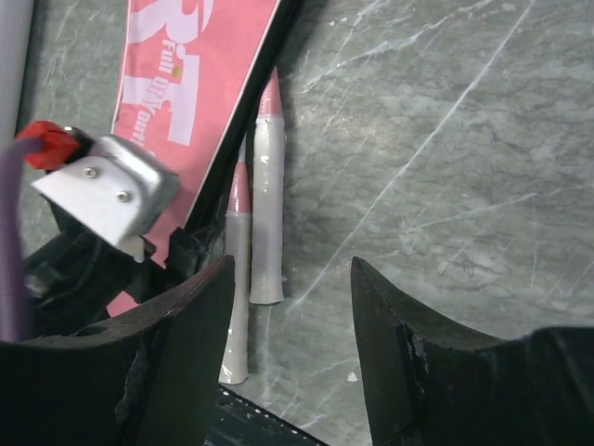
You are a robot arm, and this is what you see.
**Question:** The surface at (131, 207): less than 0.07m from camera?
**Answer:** no

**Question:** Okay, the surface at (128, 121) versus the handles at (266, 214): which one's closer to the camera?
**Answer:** the handles at (266, 214)

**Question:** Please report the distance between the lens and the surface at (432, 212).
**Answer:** roughly 28.5cm

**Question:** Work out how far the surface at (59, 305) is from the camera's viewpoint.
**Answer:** roughly 21.2cm

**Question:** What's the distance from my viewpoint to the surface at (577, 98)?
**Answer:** roughly 24.5cm

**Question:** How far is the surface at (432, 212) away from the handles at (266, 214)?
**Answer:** roughly 13.6cm

